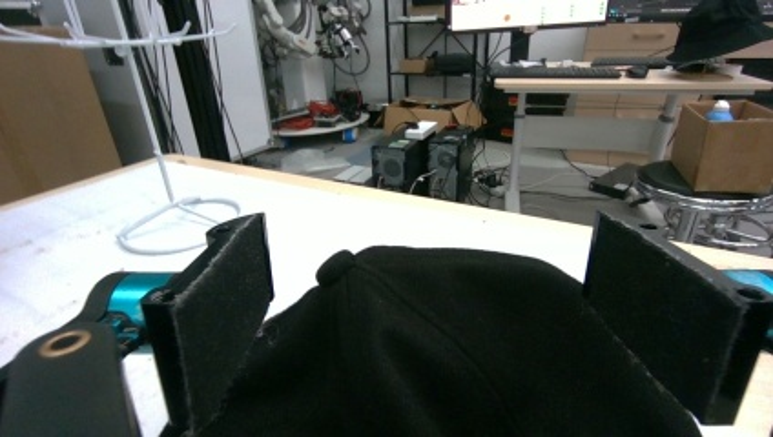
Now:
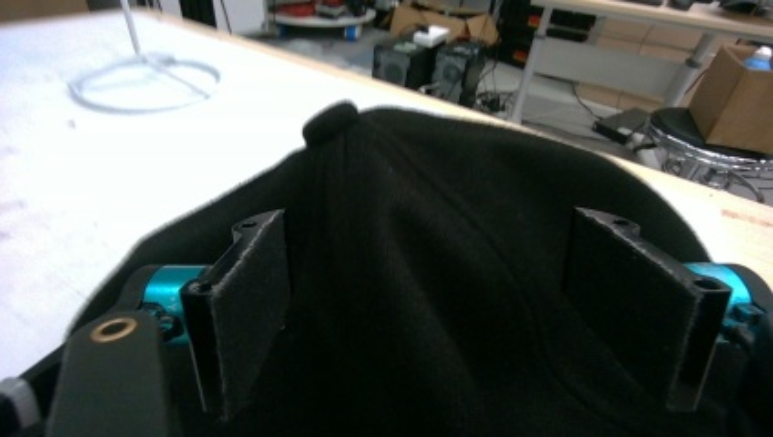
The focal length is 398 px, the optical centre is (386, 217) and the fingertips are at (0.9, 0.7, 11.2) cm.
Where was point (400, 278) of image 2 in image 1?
[392, 382]
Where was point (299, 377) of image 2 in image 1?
out of view
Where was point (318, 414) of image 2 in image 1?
out of view
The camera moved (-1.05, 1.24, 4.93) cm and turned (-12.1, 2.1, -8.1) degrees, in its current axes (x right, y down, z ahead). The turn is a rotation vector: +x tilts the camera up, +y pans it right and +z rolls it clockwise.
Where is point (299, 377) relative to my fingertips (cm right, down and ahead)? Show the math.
Same point in image 1: out of view, so can't triangulate
Depth ≈ 15.4 cm
Right of the camera = (x - centre x) * depth / focal length = (299 - 386) * 15.4 / 398 = -3.4 cm
Down from the camera = (y - centre y) * depth / focal length = (377 - 217) * 15.4 / 398 = 6.2 cm
Offset = (right, down, depth) - fingertips = (-3.4, 6.2, 15.4) - (0.9, 0.7, 11.2) = (-4.3, 5.5, 4.2) cm
Would closing now pinch that exact spot? no
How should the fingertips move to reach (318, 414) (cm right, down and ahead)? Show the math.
Same point in image 1: out of view, so can't triangulate
Depth ≈ 15.2 cm
Right of the camera = (x - centre x) * depth / focal length = (318 - 386) * 15.2 / 398 = -2.6 cm
Down from the camera = (y - centre y) * depth / focal length = (414 - 217) * 15.2 / 398 = 7.5 cm
Offset = (right, down, depth) - fingertips = (-2.6, 7.5, 15.2) - (0.9, 0.7, 11.2) = (-3.5, 6.8, 4.0) cm
Would closing now pinch that exact spot? no
